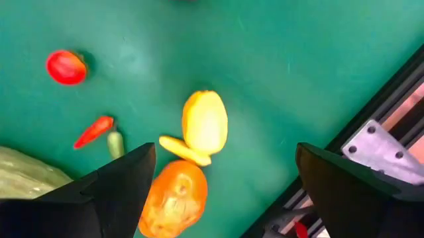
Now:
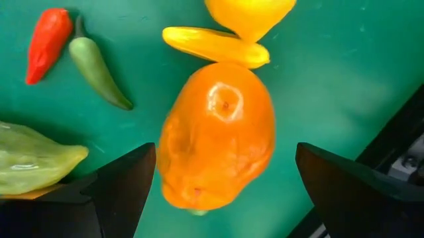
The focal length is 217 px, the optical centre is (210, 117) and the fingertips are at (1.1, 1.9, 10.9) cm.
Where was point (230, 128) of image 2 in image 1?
[183, 199]
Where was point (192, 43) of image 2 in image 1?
[172, 147]
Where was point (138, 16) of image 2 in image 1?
[149, 127]
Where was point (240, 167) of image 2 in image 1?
[183, 219]
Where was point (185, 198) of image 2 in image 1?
[152, 231]
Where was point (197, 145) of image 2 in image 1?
[165, 204]
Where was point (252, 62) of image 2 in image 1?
[201, 163]
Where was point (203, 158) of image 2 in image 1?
[167, 212]
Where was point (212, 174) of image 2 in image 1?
[170, 221]
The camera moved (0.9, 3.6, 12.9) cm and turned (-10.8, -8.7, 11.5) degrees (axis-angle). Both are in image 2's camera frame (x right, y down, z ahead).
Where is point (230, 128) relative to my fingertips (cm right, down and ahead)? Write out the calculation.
Match in image 1: (183, 199)
Lens distortion: small
With the camera's turn undone = (183, 199) rotated by (10.8, 8.7, -11.5) degrees = (228, 155)
Shift in y = 155 - 128 = 27 px
Pixels from centre = 155 - 117 = 38 px
Depth = (focal length × move down - pixels from centre × move ahead) / shift = (217 × 3.6 - 38 × 12.9) / 27 = (781.2 - 490.2) / 27 = 291 / 27 = 10.8 cm
Right of the camera = (x - centre x) × depth / focal length = (230 - 210) × 10.8 / 217 = 1.0 cm
Down from the camera = (y - centre y) × depth / focal length = (128 - 117) × 10.8 / 217 = 0.5 cm
Offset = (right, down, depth) - fingertips = (1.0, 0.5, 10.8) - (1.1, 1.9, 10.9) = (-0.1, -1.4, -0.1) cm
Between the fingers? maybe
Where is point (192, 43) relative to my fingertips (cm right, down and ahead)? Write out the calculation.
Match in image 1: (172, 147)
Lens distortion: small
With the camera's turn undone = (172, 147) rotated by (10.8, 8.7, -11.5) degrees = (208, 110)
Shift in y = 110 - 43 = 67 px
Pixels from centre = 110 - 117 = -7 px
Depth = (focal length × move down - pixels from centre × move ahead) / shift = (217 × 3.6 - (-7) × 12.9) / 67 = (781.2 - (-90.3)) / 67 = 871.5 / 67 = 13.0 cm
Right of the camera = (x - centre x) × depth / focal length = (192 - 210) × 13.0 / 217 = -1.1 cm
Down from the camera = (y - centre y) × depth / focal length = (43 - 117) × 13.0 / 217 = -4.4 cm
Offset = (right, down, depth) - fingertips = (-1.1, -4.4, 13.0) - (1.1, 1.9, 10.9) = (-2.2, -6.3, 2.1) cm
Between the fingers? no
